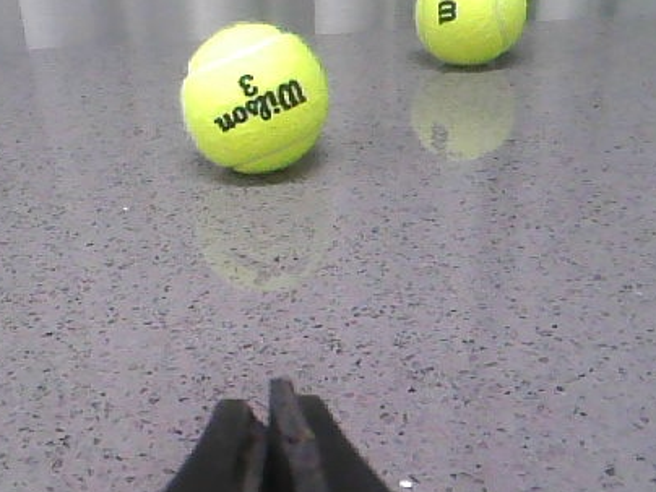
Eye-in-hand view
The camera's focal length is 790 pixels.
I'm wondering whether the tennis ball is less wide than 3 inches. Write 1 for yes and 0 for no.
1
